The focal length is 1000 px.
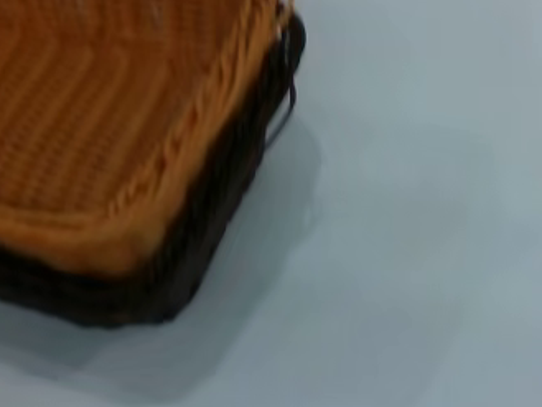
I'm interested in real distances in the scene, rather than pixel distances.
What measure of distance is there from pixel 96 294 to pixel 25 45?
8.10 inches

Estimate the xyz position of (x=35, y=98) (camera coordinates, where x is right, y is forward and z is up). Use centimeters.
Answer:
(-13.1, 57.0, 5.8)

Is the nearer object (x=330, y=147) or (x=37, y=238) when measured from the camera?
(x=37, y=238)

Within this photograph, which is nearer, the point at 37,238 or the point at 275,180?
the point at 37,238

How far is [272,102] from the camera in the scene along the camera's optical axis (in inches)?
19.86

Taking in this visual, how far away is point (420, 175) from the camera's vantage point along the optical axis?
0.571 m

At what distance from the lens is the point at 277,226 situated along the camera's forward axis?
1.835 ft

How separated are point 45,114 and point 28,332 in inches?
4.72

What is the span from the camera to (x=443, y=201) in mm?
560

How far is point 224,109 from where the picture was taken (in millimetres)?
435

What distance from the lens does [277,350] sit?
517mm

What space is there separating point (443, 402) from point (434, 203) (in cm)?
12.0

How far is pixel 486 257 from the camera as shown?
538mm

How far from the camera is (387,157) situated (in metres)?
0.580

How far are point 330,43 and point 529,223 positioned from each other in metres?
0.175

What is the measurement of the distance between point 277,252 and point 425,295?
85 millimetres

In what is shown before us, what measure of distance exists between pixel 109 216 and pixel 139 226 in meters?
0.014

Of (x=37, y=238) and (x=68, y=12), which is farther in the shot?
(x=68, y=12)

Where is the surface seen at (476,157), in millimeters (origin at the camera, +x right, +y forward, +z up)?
(119, 575, 27)

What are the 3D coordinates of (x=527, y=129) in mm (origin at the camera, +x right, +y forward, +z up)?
(150, 584, 43)

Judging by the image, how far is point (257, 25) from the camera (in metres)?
0.453
